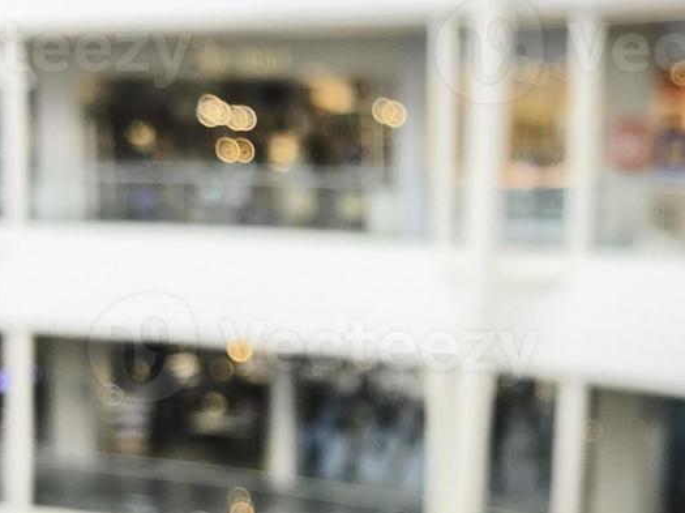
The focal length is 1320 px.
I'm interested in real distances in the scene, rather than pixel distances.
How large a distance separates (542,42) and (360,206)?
8.04ft

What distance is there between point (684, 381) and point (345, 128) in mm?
5902

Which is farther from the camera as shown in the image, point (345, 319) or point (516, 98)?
point (516, 98)

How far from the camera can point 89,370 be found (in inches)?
529

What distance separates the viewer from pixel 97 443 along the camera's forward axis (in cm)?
1355

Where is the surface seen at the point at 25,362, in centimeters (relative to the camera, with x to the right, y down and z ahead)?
(-266, 91, 1145)

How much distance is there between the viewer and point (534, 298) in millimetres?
9497

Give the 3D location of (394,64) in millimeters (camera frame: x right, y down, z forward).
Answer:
(503, -1773, 12557)

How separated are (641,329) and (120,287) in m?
4.36

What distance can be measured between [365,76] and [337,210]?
108 inches

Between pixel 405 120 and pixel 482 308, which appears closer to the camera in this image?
pixel 482 308

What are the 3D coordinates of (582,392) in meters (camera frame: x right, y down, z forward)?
(1.74, 0.98, 9.43)

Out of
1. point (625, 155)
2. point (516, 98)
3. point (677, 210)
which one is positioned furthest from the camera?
point (516, 98)

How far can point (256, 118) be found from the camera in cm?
1443

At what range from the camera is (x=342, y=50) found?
41.8ft

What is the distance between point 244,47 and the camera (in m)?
12.9

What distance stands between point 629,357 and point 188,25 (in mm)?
4310

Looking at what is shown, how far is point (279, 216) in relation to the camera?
11.0 metres

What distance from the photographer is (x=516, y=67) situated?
38.0 feet

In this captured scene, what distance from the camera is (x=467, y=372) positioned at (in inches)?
360

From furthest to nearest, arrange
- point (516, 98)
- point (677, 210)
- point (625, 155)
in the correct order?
point (516, 98), point (625, 155), point (677, 210)

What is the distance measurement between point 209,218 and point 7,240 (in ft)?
5.50
